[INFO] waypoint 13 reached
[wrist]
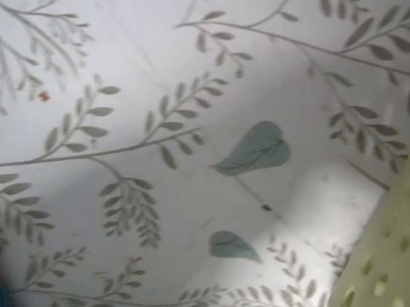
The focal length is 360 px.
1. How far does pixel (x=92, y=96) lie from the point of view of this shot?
15.4 cm
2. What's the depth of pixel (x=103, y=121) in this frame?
15.5 cm
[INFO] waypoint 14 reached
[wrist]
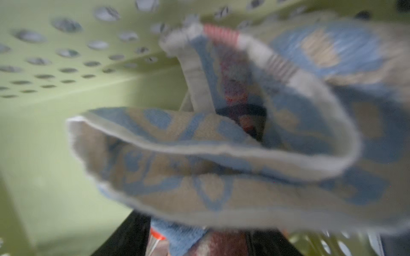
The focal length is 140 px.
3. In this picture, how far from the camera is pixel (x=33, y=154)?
12.7 cm
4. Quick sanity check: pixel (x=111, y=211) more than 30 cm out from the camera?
No
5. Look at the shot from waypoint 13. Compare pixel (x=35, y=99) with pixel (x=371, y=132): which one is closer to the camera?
Pixel (x=371, y=132)
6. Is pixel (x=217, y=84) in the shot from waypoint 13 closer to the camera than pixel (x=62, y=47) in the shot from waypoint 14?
No
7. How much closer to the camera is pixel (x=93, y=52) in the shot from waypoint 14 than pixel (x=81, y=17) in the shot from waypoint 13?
8.1 cm
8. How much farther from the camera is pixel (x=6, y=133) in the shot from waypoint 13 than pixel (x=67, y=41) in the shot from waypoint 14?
10.3 cm
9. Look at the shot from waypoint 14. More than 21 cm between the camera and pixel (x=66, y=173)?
No
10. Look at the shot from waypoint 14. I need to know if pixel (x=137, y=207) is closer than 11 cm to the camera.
Yes
